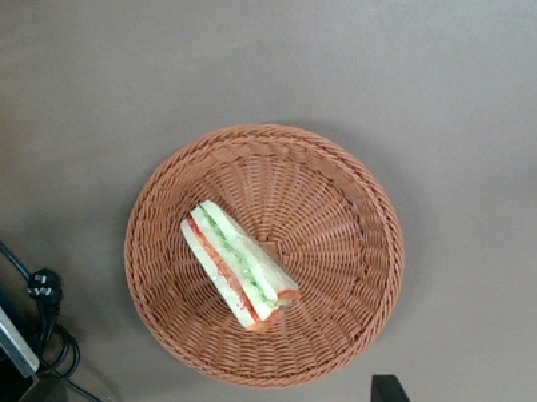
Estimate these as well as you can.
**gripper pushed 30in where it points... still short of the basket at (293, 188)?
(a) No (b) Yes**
(a) No

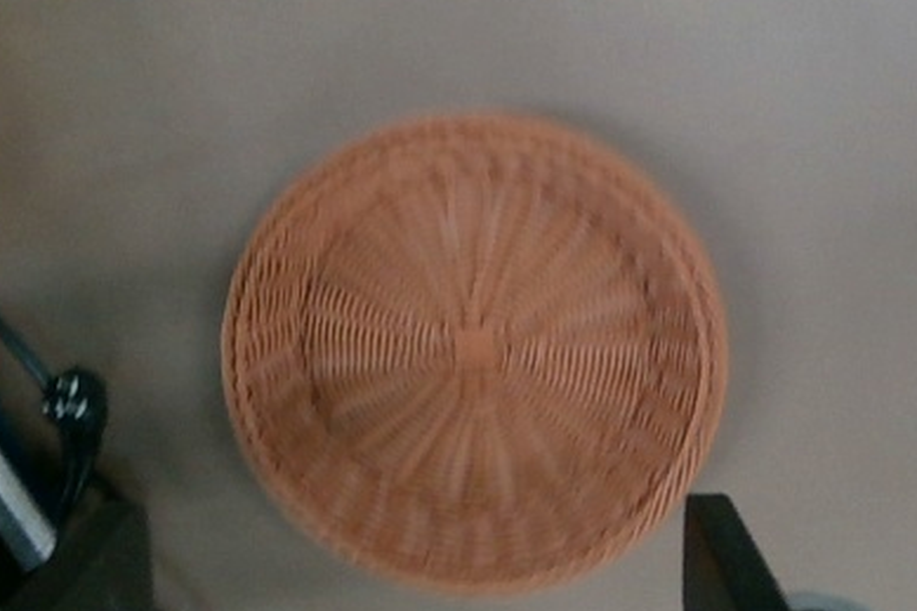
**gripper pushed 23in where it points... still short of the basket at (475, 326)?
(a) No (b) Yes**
(a) No

